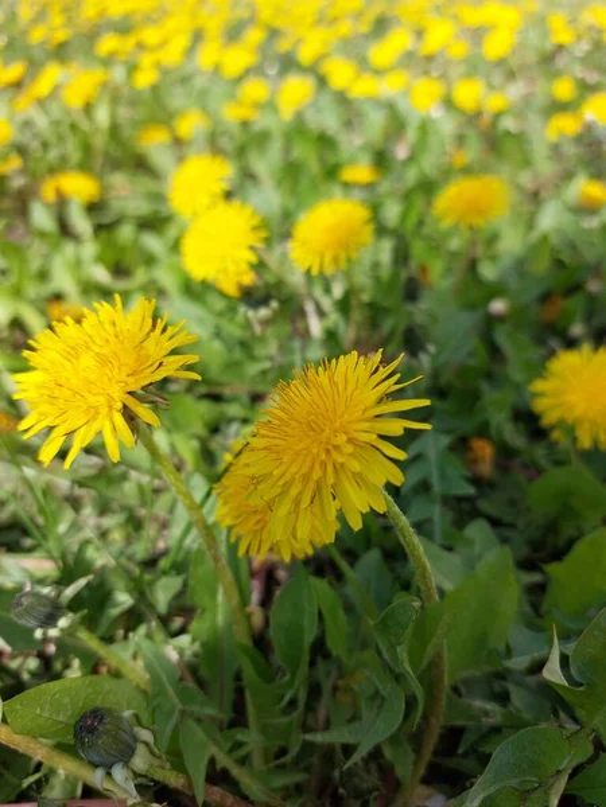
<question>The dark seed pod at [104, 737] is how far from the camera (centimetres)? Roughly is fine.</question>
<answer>The depth is 22 cm.</answer>
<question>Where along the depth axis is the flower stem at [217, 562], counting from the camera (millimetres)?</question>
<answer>241 mm or so.</answer>
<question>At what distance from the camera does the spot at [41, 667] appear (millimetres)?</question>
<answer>Around 289 mm.</answer>
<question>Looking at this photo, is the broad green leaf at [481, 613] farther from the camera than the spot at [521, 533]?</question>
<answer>No</answer>
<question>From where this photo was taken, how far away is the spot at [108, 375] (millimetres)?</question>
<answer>Estimated at 216 mm.</answer>
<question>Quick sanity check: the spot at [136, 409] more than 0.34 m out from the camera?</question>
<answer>No</answer>
